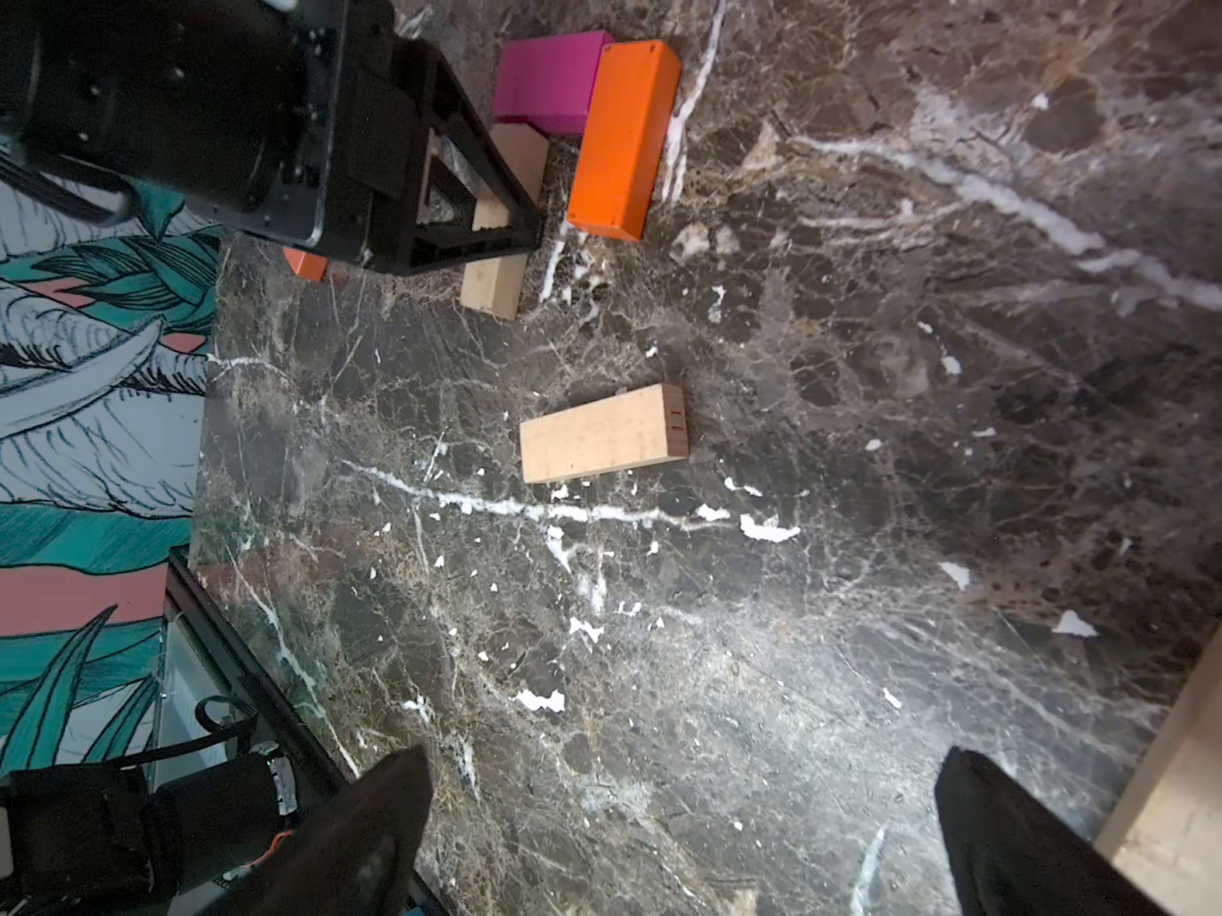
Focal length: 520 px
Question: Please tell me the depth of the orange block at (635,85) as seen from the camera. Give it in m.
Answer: 0.189m

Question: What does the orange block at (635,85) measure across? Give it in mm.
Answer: 31mm

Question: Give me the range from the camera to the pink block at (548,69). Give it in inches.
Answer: 8.4in

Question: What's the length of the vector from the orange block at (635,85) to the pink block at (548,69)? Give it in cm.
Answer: 5.1cm

